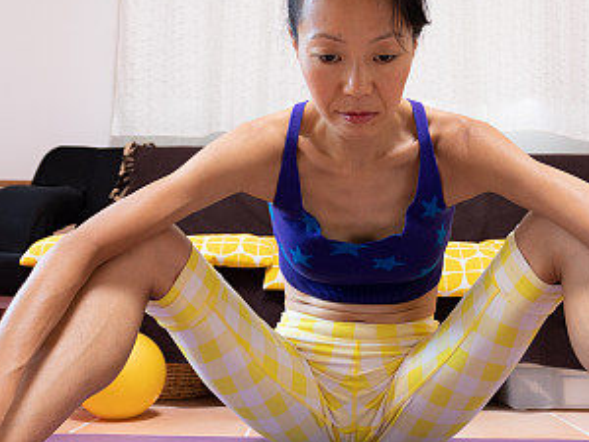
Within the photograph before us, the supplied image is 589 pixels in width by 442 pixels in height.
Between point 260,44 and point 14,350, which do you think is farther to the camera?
point 260,44

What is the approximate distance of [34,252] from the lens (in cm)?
266

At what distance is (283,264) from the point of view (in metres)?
1.55

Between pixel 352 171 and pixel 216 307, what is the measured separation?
12.0 inches

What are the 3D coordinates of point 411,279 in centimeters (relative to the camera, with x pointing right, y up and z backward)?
(21, -10, -144)

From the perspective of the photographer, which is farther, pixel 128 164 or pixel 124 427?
pixel 128 164

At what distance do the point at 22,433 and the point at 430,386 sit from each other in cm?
64

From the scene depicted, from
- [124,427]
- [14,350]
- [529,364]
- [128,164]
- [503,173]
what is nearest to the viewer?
[14,350]

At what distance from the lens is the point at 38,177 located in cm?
368

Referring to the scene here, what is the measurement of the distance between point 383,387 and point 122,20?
2.90 m

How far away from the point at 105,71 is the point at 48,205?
1.06 m

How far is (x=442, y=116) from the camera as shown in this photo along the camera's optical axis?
4.38 feet

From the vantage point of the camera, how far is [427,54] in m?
3.79

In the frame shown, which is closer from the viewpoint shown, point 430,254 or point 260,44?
point 430,254

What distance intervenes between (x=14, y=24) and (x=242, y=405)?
124 inches

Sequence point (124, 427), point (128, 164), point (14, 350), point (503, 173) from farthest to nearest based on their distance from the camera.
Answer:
point (128, 164) > point (124, 427) > point (503, 173) > point (14, 350)

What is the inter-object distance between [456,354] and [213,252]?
4.92ft

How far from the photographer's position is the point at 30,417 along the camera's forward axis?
1045mm

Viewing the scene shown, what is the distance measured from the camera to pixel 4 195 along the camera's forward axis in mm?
3126

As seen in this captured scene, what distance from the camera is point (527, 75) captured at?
3.77m

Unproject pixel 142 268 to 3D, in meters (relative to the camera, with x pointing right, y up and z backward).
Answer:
(-0.21, -0.07, -1.16)

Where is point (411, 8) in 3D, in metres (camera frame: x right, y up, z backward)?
(0.17, 0.30, -1.17)

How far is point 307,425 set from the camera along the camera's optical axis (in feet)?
4.89
